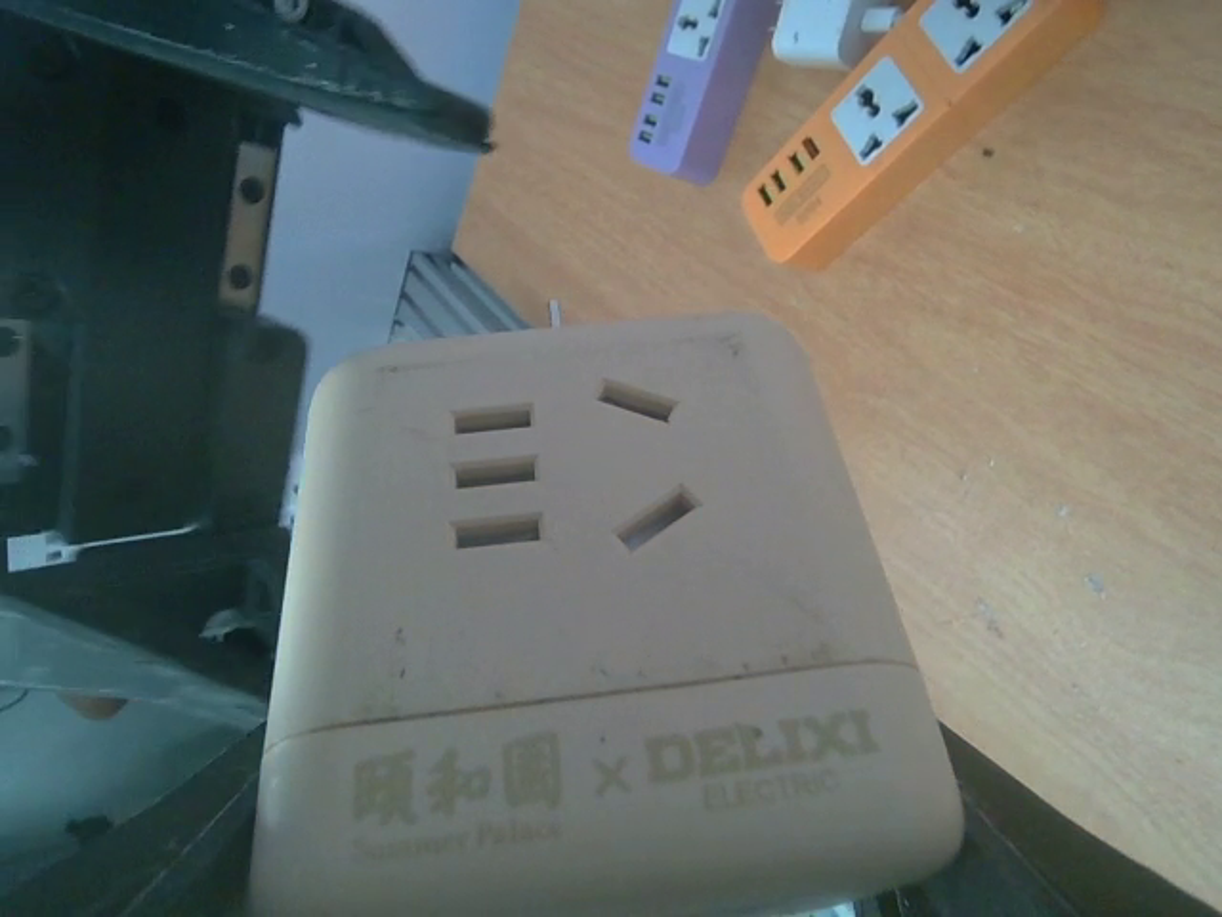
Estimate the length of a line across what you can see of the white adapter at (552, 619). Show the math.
True span ≈ 5.2 cm
Edge pixels: (284, 627), (896, 611)
Span in pixels = √((896 - 284)² + (627 - 611)²) = 612 px
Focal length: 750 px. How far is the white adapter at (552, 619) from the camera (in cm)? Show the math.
Depth = focal length × true span / span in pixels = 750 × 5.2 / 612 = 6.4 cm
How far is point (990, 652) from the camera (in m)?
0.323
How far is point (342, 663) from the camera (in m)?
0.060
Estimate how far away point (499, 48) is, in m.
0.646
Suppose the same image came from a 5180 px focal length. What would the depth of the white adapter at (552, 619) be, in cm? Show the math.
Depth = focal length × true span / span in pixels = 5180 × 5.2 / 612 = 44.0 cm
